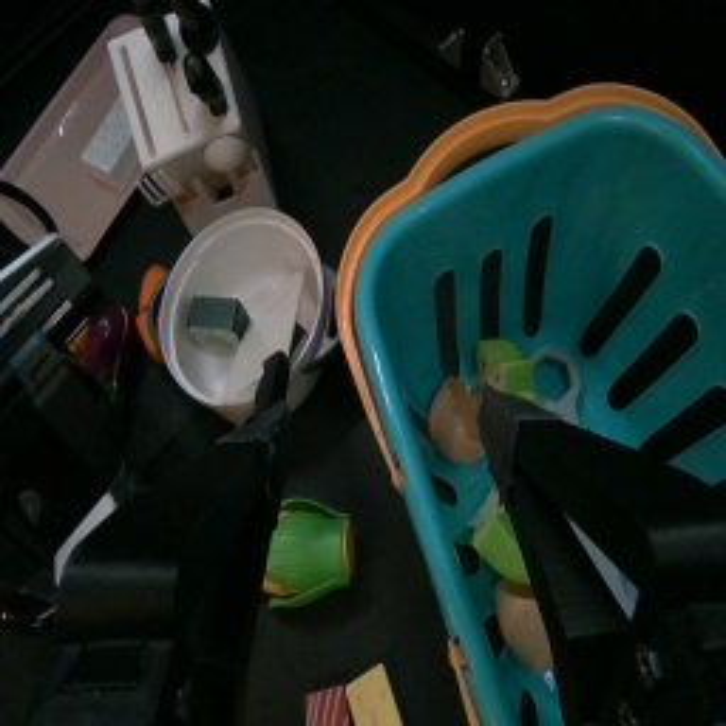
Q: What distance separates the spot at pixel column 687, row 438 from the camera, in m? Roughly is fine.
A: Estimated at 0.25 m.
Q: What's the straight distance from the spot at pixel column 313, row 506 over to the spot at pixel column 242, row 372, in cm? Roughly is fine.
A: My estimate is 10 cm.
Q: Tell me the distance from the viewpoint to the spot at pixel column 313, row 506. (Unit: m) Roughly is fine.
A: Its depth is about 0.28 m.
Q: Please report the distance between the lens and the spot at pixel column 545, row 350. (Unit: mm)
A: Roughly 312 mm.
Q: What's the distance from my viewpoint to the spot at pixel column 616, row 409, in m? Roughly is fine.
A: Depth: 0.29 m.
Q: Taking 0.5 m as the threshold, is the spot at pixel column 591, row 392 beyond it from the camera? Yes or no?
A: no
